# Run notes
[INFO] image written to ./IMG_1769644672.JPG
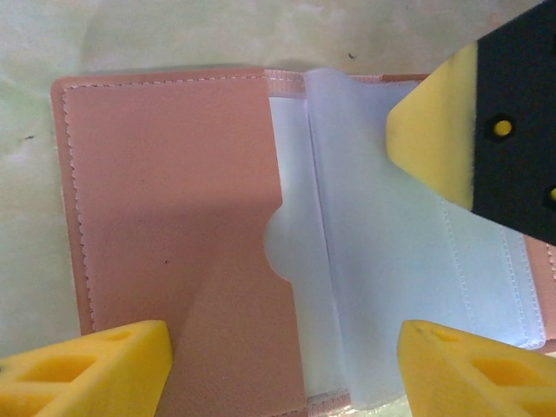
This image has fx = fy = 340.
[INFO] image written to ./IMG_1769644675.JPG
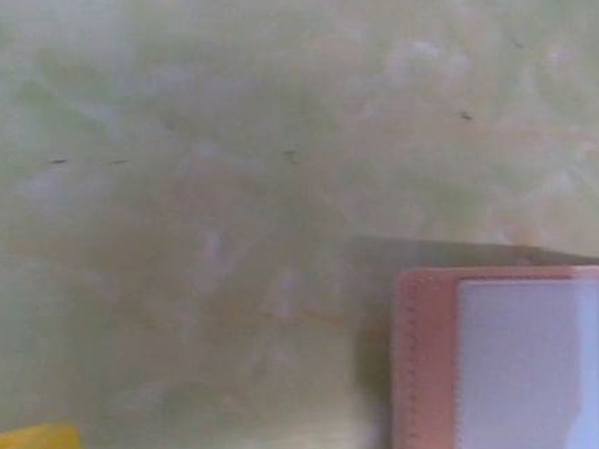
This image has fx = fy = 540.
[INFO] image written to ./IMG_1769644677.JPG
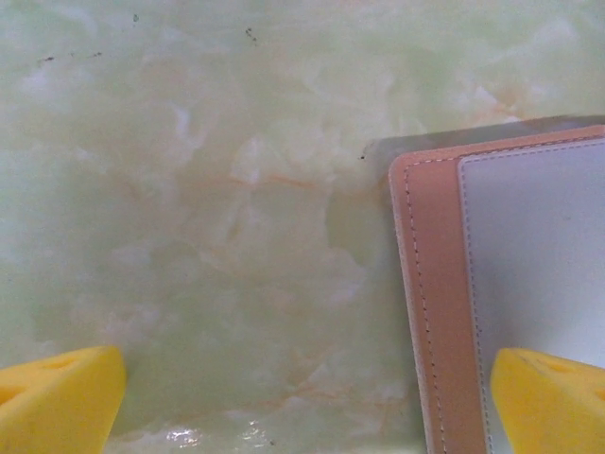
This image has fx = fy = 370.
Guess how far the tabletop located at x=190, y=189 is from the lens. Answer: about 3.8 inches
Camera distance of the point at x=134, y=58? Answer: about 3.7 inches
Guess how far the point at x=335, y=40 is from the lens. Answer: about 3.8 inches
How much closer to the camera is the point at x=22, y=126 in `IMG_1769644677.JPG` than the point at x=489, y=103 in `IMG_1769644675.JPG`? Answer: 2.4 inches
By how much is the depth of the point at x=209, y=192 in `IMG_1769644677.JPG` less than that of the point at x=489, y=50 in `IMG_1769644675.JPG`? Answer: 2.3 inches
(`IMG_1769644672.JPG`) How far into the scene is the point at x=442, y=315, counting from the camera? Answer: about 4.6 inches
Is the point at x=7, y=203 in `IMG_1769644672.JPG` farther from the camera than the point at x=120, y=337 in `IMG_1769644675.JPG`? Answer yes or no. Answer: no
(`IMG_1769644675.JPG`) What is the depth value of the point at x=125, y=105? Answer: about 4.8 inches
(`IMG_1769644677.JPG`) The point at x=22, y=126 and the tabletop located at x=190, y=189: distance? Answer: about 1.7 inches
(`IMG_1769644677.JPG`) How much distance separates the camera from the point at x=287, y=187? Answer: about 3.8 inches
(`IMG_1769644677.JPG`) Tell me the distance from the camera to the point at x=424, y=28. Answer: about 3.9 inches
